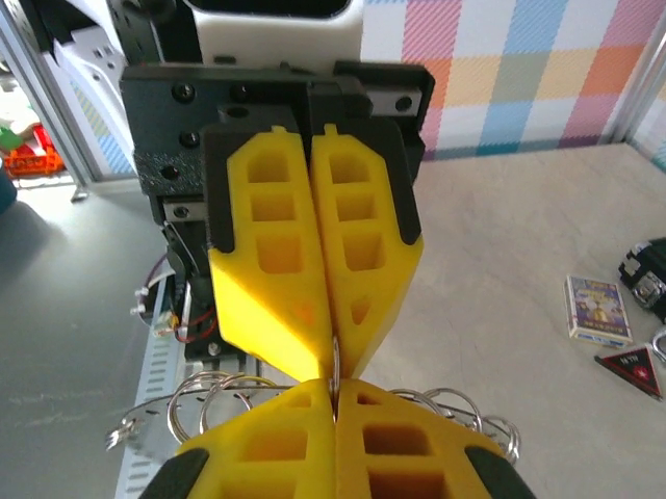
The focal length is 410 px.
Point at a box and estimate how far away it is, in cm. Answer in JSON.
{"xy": [595, 306], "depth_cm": 48.7}
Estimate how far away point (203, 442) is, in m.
0.07
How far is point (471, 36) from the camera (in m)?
0.66
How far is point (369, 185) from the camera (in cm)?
10.5
